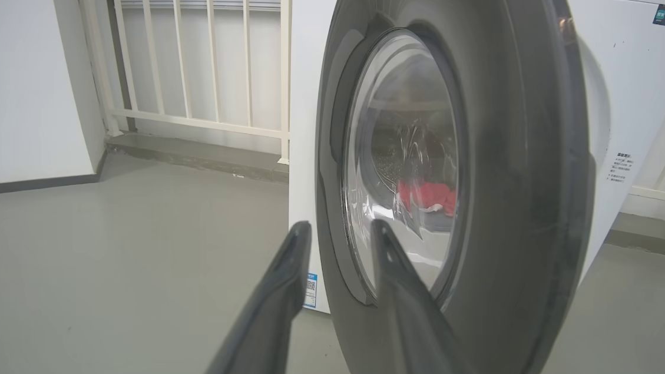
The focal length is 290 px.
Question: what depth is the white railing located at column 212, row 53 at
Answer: The white railing located at column 212, row 53 appears at a camera distance of 1441 mm.

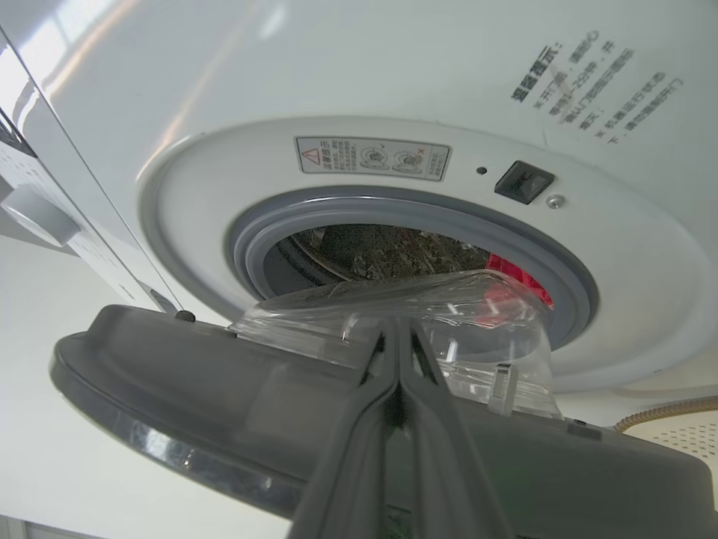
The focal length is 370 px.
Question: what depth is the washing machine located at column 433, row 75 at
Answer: The washing machine located at column 433, row 75 appears at a camera distance of 133 mm.

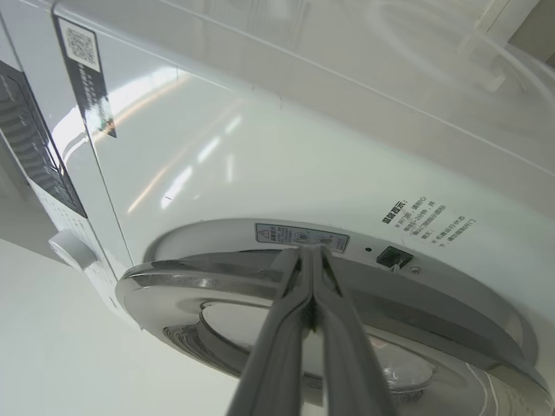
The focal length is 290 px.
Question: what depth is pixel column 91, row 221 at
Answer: Pixel column 91, row 221 appears at a camera distance of 303 mm.

